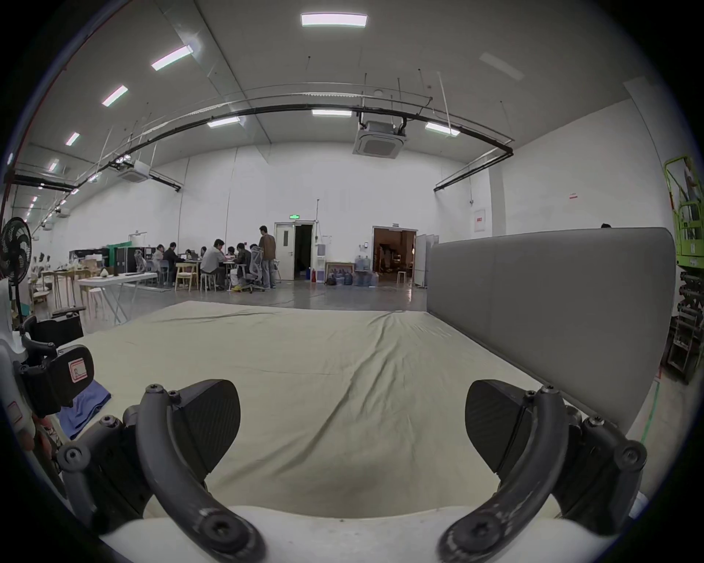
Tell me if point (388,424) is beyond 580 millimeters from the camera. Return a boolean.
False
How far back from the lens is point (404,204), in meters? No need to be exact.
7.17 meters.
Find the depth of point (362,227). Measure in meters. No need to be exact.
7.16 meters.
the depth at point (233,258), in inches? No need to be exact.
184 inches.
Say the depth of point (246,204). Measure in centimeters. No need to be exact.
667 centimeters.
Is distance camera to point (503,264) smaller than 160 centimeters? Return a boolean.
True
